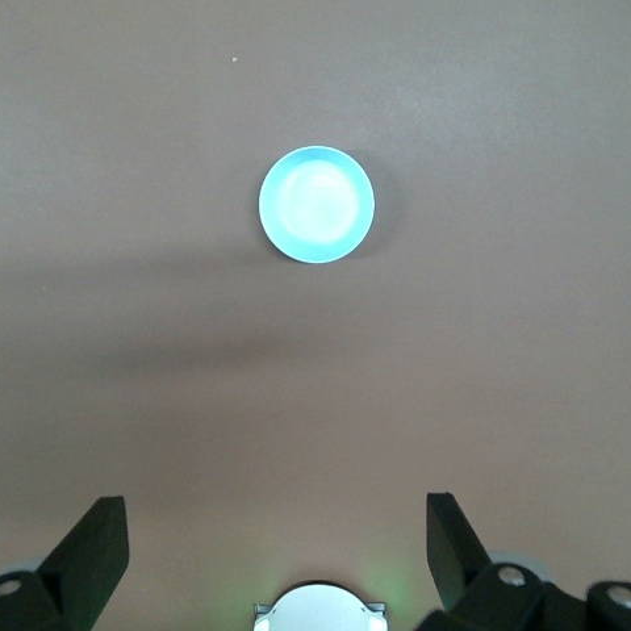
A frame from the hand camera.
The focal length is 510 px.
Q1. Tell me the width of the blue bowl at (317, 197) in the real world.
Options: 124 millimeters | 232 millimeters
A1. 124 millimeters

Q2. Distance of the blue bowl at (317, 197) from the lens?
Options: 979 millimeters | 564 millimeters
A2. 564 millimeters

